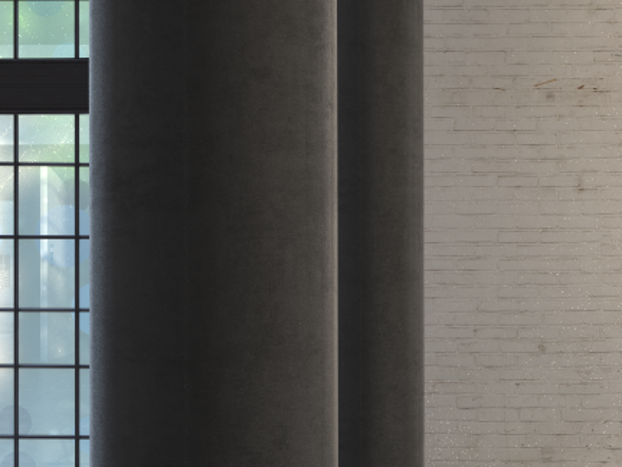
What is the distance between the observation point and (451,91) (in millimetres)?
6980

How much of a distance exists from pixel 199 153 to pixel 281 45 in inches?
10.9

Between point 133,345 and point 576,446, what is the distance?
474cm

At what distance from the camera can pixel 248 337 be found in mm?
2591

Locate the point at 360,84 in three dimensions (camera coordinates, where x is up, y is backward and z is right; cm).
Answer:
(66, -563, 22)

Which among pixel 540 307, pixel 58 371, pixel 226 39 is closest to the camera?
pixel 226 39

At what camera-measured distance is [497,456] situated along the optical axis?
697cm

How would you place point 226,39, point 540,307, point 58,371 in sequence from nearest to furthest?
point 226,39
point 540,307
point 58,371

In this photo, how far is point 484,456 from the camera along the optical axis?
22.9 ft

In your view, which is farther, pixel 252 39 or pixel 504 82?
pixel 504 82

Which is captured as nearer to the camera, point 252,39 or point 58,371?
point 252,39

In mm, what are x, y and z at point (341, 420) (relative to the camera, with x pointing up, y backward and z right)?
(-822, -5673, 140)

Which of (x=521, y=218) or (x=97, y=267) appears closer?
(x=97, y=267)

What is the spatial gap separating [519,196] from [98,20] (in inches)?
178

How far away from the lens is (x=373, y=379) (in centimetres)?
564

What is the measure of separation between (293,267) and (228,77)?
16.0 inches

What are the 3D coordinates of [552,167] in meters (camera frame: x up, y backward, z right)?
(0.36, -6.90, 1.32)

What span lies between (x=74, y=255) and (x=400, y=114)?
8.94ft

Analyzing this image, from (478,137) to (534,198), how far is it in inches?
17.9

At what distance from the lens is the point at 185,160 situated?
2574 mm

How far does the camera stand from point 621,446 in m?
6.87

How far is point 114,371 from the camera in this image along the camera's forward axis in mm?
2656

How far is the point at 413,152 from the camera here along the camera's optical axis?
5.72 meters
